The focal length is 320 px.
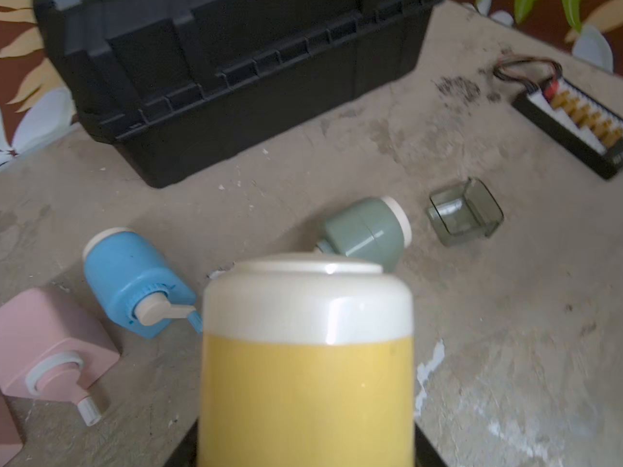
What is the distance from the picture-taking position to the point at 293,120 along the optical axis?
1.366ft

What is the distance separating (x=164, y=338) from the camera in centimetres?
30.9

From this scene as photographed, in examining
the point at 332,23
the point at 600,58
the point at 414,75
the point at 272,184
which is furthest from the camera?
the point at 600,58

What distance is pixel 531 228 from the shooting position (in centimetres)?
34.1

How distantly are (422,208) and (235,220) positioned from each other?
208 millimetres

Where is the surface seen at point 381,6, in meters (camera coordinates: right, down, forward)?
(0.073, -0.223, 0.345)

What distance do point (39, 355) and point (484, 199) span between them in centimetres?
40.6

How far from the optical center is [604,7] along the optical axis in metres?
0.464

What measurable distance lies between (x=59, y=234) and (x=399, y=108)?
44.3 centimetres

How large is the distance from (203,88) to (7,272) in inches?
11.47

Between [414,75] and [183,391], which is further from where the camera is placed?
[414,75]

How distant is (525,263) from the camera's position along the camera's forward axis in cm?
32.3

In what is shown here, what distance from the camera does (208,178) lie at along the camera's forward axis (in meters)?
0.399

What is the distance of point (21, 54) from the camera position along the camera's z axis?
16.17 inches

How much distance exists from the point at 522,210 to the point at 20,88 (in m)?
0.638

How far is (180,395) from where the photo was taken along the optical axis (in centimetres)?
28.4

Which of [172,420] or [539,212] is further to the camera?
[539,212]

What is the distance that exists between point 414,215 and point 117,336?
12.81 inches

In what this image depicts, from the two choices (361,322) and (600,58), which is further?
(600,58)

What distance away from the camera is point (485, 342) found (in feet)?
0.955

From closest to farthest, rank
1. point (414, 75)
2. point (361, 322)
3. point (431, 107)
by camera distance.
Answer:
point (361, 322)
point (431, 107)
point (414, 75)

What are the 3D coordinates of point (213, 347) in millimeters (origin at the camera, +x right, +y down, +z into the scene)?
(-19, 21, 63)

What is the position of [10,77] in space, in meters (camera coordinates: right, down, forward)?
(-0.388, -0.188, 0.416)
